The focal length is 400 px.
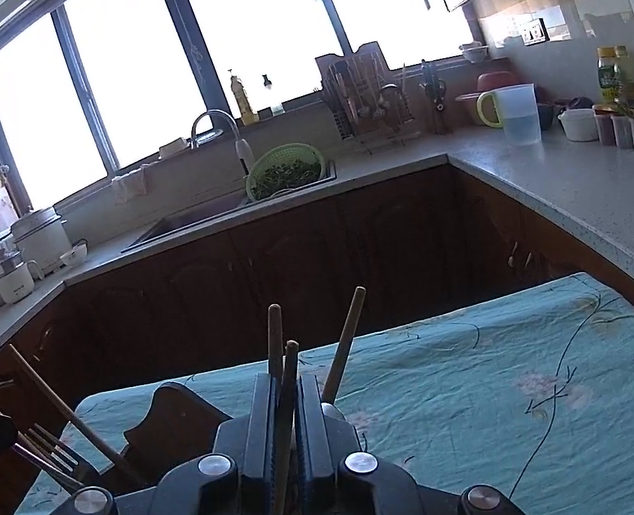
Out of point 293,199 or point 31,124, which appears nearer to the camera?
point 293,199

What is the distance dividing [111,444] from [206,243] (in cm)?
85.9

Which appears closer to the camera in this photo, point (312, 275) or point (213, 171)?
point (312, 275)

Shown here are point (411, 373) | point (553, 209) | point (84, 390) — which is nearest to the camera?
point (411, 373)

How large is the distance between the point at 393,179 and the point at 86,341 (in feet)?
4.002

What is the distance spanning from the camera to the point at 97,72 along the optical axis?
1671mm

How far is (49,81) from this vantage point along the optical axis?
1.655 metres

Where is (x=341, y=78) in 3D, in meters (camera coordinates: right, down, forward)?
(0.098, -0.656, 1.369)

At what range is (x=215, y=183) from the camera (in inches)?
66.25

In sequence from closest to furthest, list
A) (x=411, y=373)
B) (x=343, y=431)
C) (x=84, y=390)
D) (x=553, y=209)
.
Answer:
(x=343, y=431) < (x=411, y=373) < (x=553, y=209) < (x=84, y=390)

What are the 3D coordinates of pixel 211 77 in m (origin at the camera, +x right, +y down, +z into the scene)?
(-0.468, -0.842, 1.687)

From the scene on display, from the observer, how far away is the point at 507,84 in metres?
1.279

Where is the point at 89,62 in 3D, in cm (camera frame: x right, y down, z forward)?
(-113.6, -103.2, 164.8)

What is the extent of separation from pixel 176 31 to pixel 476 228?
1.570 metres

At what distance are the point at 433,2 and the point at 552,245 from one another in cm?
124.8

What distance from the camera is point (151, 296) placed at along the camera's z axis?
4.242ft

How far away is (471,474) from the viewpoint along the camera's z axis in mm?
266

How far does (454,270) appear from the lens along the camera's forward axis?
1.236 meters

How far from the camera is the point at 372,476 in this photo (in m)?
0.069

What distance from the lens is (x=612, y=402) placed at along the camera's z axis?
266mm

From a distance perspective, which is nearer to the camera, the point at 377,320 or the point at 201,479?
the point at 201,479

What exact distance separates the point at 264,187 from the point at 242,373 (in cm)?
100.4

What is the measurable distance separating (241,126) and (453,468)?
61.87 inches
